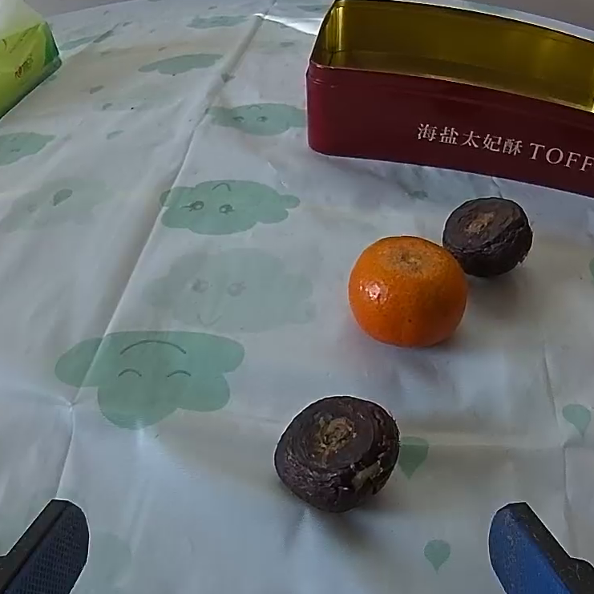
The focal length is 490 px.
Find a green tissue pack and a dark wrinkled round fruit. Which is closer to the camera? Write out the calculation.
Green tissue pack: at (6, 53), depth ≈ 30.5 cm
Dark wrinkled round fruit: at (336, 454), depth ≈ 13.1 cm
Depths: 13.1 < 30.5
Closer to the camera: dark wrinkled round fruit
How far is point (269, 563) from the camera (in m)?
0.135
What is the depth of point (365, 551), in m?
0.135
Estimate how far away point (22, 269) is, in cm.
21.1
